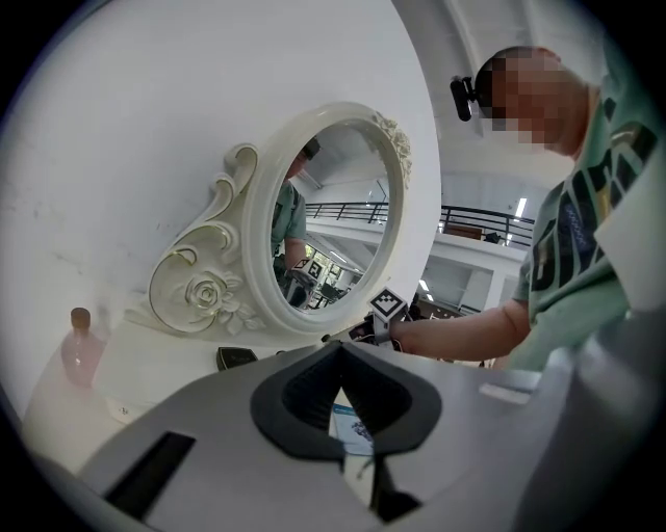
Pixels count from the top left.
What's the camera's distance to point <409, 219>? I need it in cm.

Roughly 64.1 centimeters from the viewpoint.

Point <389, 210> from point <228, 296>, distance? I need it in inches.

About 23.7 inches.

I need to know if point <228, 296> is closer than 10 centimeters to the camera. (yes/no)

no

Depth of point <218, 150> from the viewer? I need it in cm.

Its depth is about 17.2 centimeters.

